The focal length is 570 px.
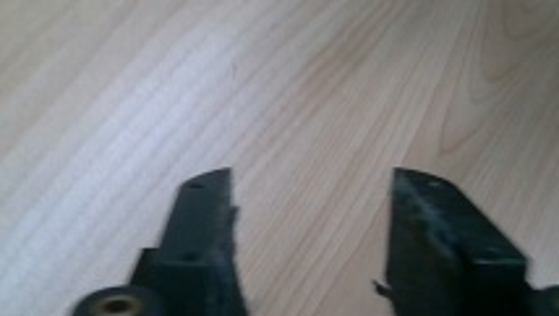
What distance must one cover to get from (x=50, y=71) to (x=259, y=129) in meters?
0.07

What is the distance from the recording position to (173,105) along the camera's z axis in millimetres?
196

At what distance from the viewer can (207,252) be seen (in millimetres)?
76

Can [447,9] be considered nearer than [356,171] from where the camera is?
No

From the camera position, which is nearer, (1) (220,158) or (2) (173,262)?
(2) (173,262)

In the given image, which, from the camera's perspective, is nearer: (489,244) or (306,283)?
(489,244)

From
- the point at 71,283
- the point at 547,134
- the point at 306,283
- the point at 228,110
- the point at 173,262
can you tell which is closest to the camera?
the point at 173,262

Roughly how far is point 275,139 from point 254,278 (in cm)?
5.1

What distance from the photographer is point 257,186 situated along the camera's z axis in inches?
7.52

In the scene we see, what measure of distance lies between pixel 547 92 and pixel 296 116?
0.387 ft

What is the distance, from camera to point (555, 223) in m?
0.22

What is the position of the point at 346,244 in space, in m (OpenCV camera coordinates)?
(0.022, 0.029, 0.191)

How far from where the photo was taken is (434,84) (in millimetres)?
234

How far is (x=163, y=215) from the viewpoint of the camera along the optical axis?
177mm

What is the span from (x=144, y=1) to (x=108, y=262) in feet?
0.33

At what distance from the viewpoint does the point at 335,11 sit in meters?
0.24

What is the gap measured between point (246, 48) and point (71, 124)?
0.232 ft

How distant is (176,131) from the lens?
0.627 ft

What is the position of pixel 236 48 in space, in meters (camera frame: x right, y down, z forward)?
(-0.016, -0.040, 0.214)

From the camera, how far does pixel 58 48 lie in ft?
0.63

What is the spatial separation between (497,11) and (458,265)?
0.21m

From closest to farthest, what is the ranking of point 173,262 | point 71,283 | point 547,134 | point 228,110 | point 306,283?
point 173,262, point 71,283, point 306,283, point 228,110, point 547,134

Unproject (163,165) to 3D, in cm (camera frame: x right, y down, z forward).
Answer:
(-3.8, 0.3, 18.4)
